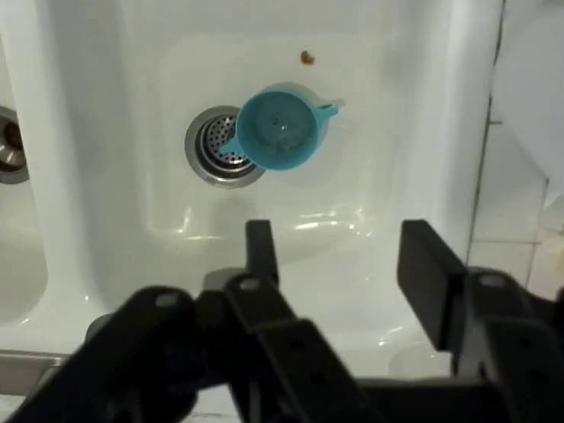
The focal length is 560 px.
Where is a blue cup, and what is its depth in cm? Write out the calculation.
Position in the image: (279, 130)
Edge pixels: (240, 109), (317, 148)
Span in the image = sqrt((317 - 240)^2 + (148 - 109)^2) = 86 px
Real span: about 10.1 cm
Distance from the camera = focal length * real span / span in the image = 560 * 10.1 / 86 = 65.8 cm
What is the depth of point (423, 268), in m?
0.147
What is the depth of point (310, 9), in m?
0.628
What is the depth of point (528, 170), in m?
0.471
